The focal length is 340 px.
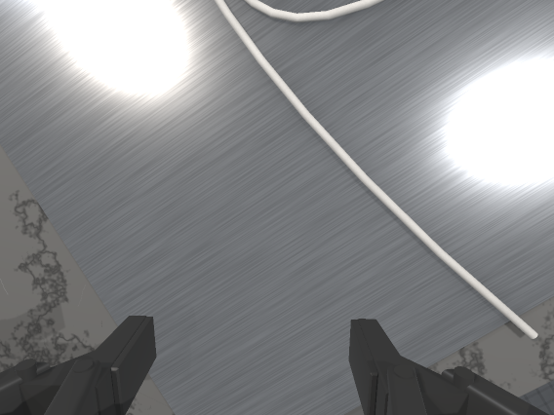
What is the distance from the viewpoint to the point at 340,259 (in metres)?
0.227

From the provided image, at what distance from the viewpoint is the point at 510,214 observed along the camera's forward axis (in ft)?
0.713

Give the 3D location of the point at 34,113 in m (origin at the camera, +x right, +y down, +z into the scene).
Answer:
(-0.169, -0.065, 0.235)

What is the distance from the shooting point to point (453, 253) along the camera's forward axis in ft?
0.726

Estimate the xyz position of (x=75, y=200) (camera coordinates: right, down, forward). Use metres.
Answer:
(-0.141, -0.005, 0.237)

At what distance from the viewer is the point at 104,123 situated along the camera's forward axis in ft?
0.761

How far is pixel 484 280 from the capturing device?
0.726 feet

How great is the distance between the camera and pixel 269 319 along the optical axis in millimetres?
233

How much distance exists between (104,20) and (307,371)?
0.273m

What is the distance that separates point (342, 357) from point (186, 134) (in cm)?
18.2

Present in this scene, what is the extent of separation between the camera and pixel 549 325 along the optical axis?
0.729ft

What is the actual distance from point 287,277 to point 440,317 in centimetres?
10.2

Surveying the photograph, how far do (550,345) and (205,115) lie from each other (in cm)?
26.8

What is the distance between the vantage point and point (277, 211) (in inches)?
8.96

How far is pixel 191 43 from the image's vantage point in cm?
22.4

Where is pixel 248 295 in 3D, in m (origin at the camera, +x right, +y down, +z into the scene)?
(-0.020, 0.060, 0.233)
